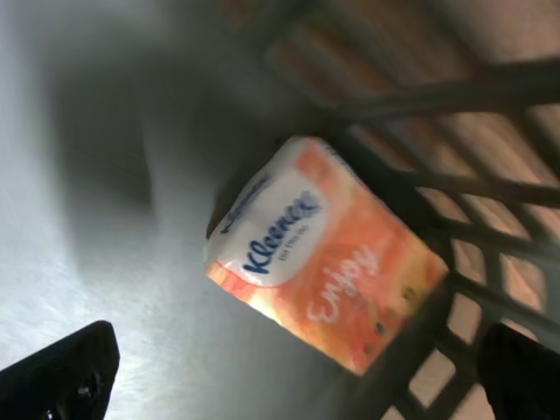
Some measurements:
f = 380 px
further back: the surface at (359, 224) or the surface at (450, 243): The surface at (450, 243)
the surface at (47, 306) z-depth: 13 centimetres
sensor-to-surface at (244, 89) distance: 13 centimetres
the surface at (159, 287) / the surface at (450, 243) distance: 11 centimetres
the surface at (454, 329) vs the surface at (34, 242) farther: The surface at (454, 329)
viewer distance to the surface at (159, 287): 14 centimetres
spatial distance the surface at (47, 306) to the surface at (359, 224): 11 centimetres
